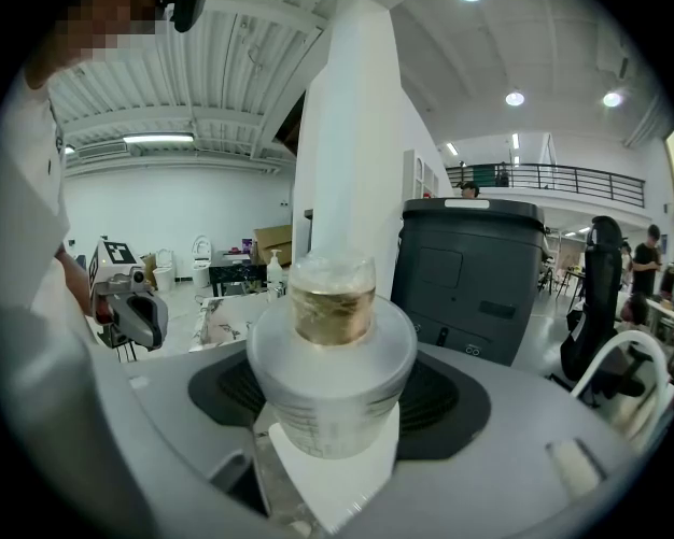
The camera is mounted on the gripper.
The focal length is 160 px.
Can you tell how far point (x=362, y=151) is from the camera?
412 millimeters
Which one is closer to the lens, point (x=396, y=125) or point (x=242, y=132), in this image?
point (x=396, y=125)
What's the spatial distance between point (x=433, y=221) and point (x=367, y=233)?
255 millimeters
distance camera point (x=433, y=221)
512 millimeters
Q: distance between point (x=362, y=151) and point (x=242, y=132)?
3249 millimeters
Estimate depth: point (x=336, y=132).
441 millimeters
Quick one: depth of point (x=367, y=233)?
487 millimeters
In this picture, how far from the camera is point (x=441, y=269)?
505 millimeters
